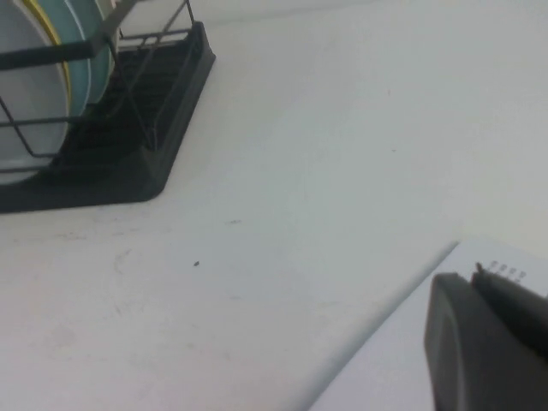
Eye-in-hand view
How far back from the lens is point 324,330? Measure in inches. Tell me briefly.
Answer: Point 324,330 appears at a camera distance of 11.7 in.
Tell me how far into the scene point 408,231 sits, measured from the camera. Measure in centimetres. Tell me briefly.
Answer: Point 408,231 sits 34.9 cm from the camera.
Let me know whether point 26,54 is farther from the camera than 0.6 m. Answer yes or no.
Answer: No
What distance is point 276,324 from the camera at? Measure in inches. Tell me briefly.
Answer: Point 276,324 lies at roughly 12.1 in from the camera.
